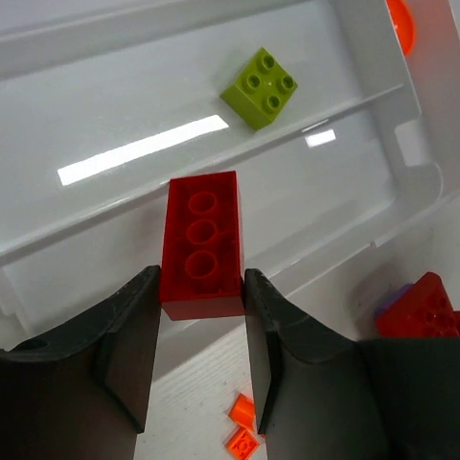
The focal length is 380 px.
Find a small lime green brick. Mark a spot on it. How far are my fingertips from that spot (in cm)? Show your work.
Where the fingertips would meet: pixel (208, 276), depth ~ 14.9 cm
Small lime green brick: pixel (263, 88), depth ~ 21.3 cm
Ahead = object depth - fingertip depth = 21.3 - 14.9 = 6.4 cm
Right of the fingertips ~ 2.8 cm
Down from the fingertips ~ -10.0 cm
Total distance = sqrt(ahead**2 + right**2 + down**2) = sqrt(6.4**2 + 2.8**2 + (-10.0)**2) = 12.2 cm
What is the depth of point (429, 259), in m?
0.304
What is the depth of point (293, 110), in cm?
24.5
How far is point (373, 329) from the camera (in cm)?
27.8
